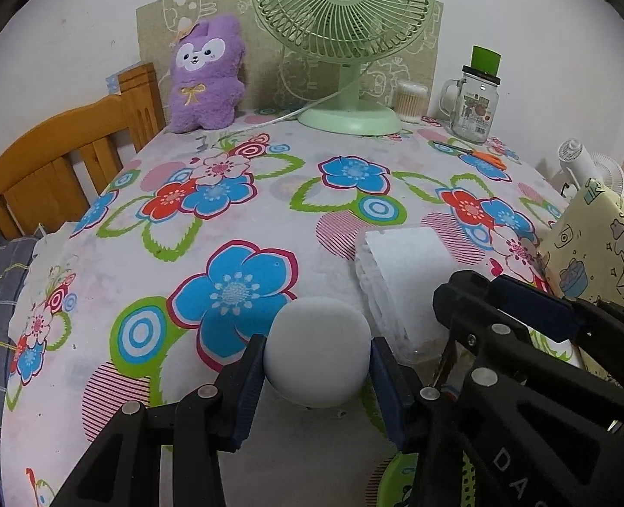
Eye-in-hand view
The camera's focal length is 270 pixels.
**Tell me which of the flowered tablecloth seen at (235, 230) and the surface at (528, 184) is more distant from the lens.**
surface at (528, 184)

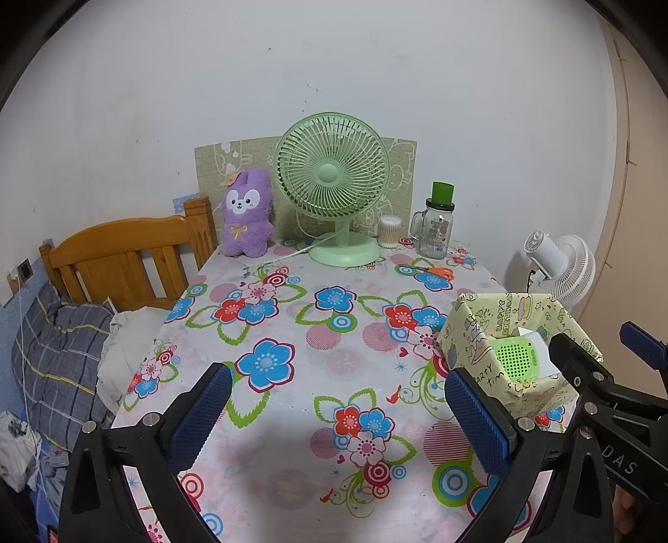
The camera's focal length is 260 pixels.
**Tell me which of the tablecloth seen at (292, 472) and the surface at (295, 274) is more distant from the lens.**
surface at (295, 274)

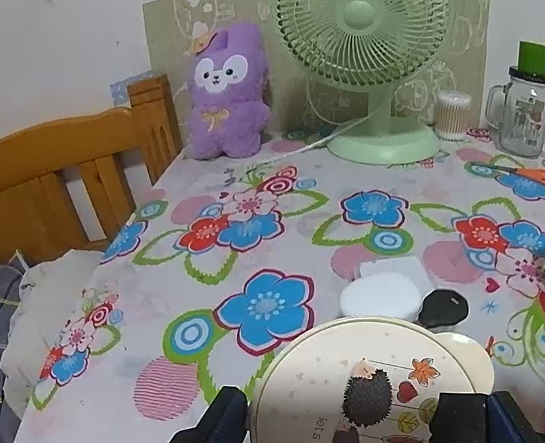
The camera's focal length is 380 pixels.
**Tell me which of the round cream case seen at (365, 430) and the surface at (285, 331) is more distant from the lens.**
surface at (285, 331)

